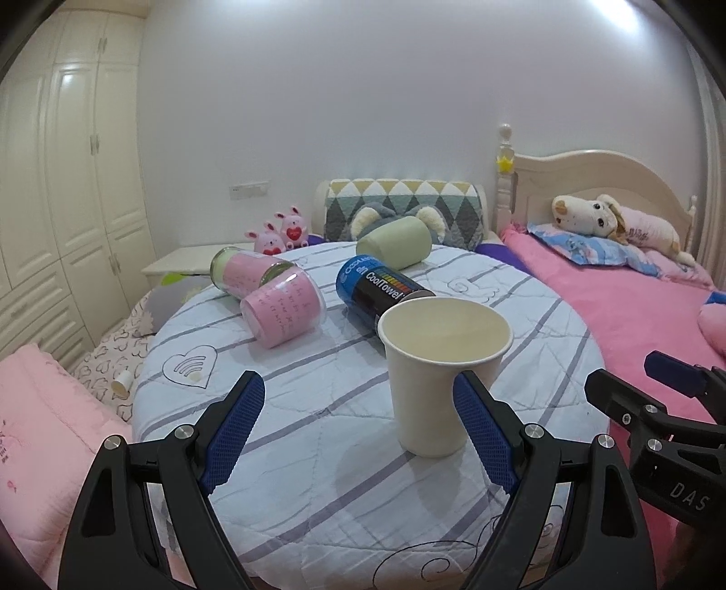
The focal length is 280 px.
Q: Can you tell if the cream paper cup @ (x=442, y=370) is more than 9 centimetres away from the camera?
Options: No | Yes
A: Yes
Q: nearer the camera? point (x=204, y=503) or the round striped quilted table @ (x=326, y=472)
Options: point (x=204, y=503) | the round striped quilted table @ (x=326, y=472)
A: point (x=204, y=503)
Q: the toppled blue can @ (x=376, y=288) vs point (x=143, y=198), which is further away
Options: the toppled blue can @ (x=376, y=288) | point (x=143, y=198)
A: point (x=143, y=198)
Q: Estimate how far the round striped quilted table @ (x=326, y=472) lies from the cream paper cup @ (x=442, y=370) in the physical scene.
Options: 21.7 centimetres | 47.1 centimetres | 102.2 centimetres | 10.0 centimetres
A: 10.0 centimetres
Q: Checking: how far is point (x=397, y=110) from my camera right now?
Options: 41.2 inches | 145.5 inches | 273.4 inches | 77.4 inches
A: 41.2 inches
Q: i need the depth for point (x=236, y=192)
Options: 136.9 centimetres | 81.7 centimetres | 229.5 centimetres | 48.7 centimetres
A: 136.9 centimetres
